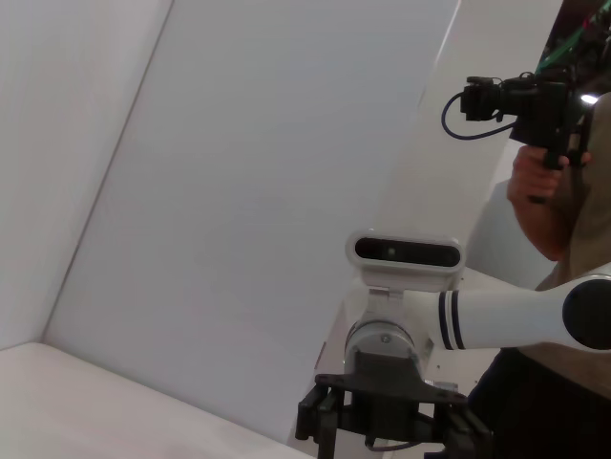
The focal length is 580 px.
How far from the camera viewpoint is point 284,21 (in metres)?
0.854

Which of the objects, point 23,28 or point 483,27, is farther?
point 483,27

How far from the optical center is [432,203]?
1878mm

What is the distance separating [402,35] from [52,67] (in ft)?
1.561

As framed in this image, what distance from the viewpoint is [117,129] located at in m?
0.844

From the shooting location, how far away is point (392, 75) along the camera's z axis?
84.3 centimetres

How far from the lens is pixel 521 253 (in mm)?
3179

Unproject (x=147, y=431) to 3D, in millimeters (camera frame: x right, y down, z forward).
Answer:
(-180, 236, 695)

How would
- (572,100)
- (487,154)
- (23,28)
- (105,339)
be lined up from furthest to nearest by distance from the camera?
(487,154), (105,339), (572,100), (23,28)

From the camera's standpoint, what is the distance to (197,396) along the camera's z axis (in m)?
0.837

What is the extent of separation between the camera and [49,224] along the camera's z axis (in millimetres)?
751

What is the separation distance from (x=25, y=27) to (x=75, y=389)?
426 mm

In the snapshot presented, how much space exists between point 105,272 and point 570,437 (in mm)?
732

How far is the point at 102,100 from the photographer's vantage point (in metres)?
0.774

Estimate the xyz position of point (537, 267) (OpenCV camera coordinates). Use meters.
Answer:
(1.251, 0.183, 3.085)

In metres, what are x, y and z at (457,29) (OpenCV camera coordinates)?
(0.514, -0.660, 1.904)

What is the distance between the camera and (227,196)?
2.787 feet

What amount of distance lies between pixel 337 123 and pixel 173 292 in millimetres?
342

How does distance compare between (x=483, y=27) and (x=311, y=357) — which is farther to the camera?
(x=483, y=27)

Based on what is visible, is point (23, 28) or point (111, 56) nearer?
point (23, 28)

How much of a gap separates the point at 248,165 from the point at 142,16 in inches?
9.66

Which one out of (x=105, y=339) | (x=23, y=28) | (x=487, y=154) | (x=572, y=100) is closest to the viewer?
(x=23, y=28)

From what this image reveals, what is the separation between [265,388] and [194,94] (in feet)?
1.446
